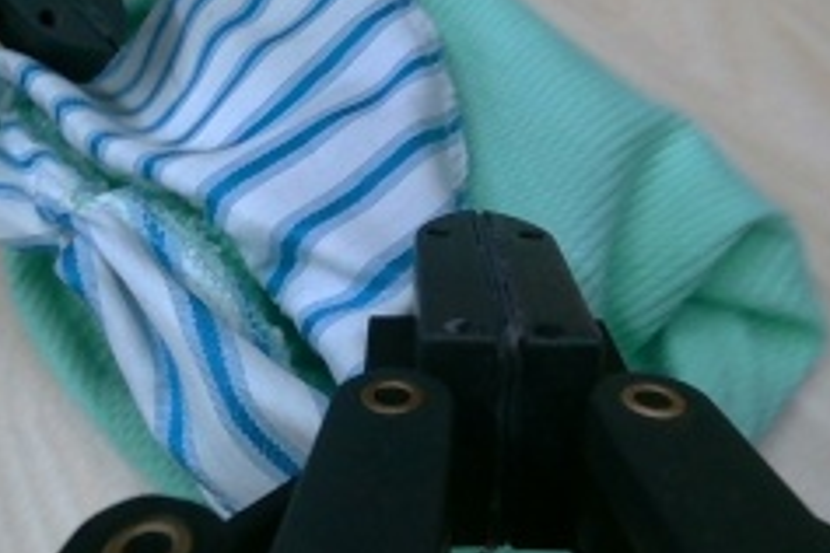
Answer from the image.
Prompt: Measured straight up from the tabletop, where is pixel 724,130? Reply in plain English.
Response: Its height is 0.0 centimeters.

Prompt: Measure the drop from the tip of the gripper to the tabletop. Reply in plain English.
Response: The tips are 4.6 centimeters up.

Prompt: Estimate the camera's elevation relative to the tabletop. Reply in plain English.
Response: It's 14.7 centimeters up.

